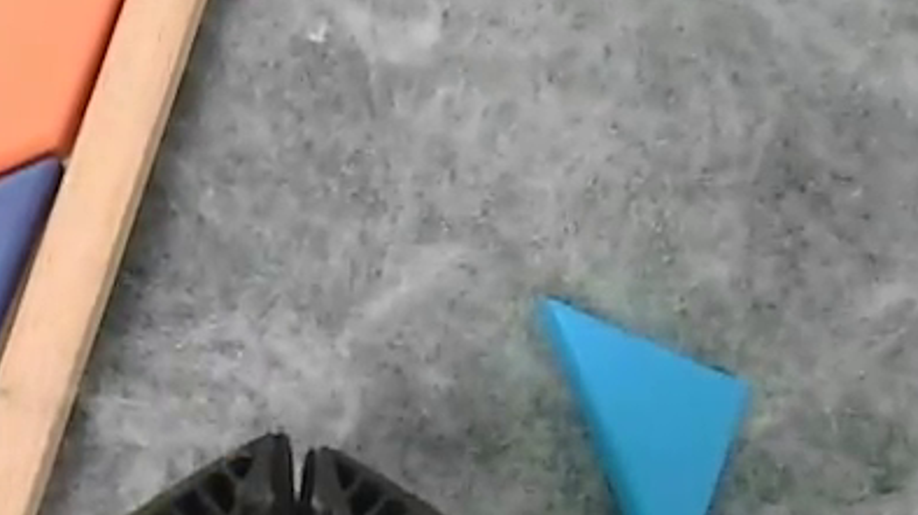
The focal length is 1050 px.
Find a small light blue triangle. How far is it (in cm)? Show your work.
Pixel: (653, 427)
Edges: (595, 453), (747, 389)
Size in pixels = √((747 − 595)² + (453 − 389)²) = 165 px
True size ≈ 2.5 cm
Depth = focal length × true size / size in pixels = 1050 × 2.5 / 165 = 15.9 cm
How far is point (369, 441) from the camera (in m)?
0.159
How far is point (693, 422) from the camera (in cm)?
16.0
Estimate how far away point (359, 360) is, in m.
0.160
